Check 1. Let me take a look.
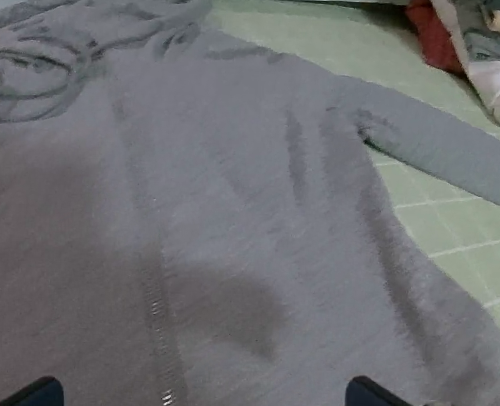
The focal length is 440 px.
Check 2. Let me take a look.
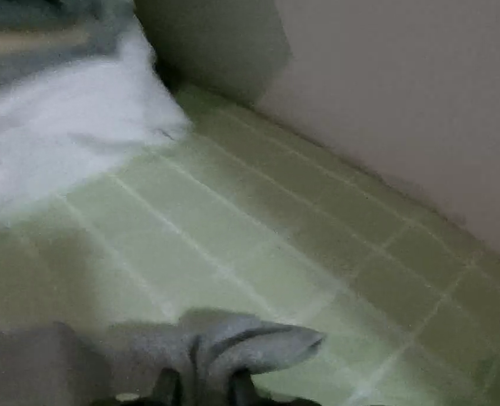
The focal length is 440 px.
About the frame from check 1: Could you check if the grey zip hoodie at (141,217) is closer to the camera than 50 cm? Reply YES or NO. YES
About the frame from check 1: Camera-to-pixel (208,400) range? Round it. 18 cm
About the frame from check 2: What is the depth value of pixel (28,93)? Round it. 26 cm
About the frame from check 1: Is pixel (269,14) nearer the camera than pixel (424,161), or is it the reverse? Pixel (424,161)
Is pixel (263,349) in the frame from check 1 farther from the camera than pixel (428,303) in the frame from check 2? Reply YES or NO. NO
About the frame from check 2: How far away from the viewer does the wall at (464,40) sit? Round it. 21 cm
